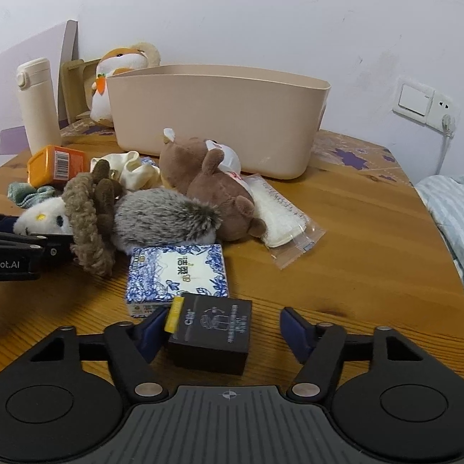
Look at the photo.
To grab the brown plush toy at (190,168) from the side while staying clear of the small packet at (291,234), approach from its right or left side, camera's view?
Answer:
left
To separate the small packet at (291,234) from the brown plush toy by inserting the gripper between them, on which side of the small packet at (291,234) does it enter in the image, left or right?
Answer:
left
